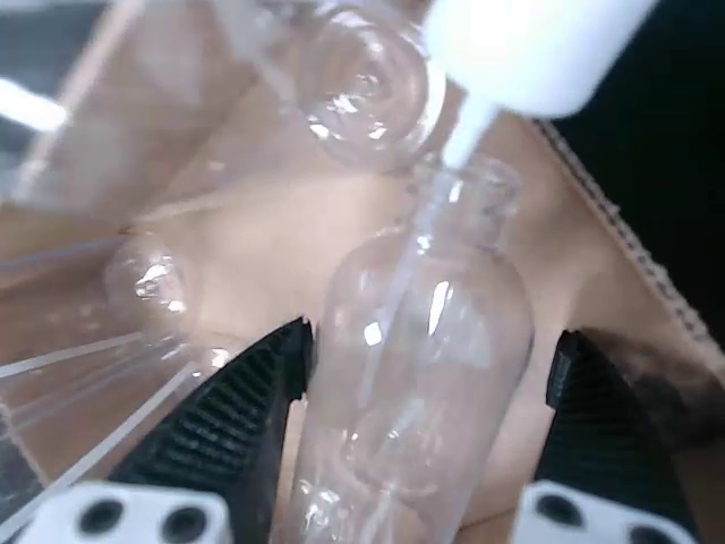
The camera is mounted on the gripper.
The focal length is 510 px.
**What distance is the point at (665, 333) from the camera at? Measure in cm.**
11.8 centimetres

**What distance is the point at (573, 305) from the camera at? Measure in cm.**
12.5 centimetres

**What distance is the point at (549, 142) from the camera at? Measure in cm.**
11.6 centimetres

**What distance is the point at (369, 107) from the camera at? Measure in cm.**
13.2 centimetres

